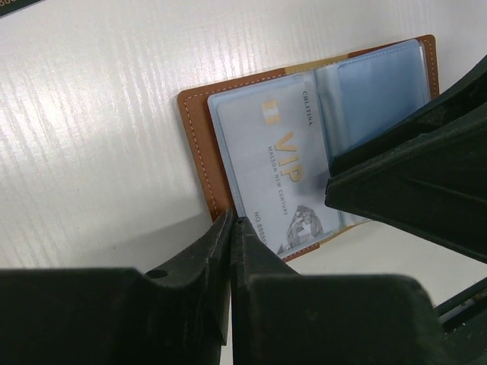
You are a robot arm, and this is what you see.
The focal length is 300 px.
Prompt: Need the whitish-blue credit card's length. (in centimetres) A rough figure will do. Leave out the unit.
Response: 9

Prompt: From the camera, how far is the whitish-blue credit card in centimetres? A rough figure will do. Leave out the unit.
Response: 15

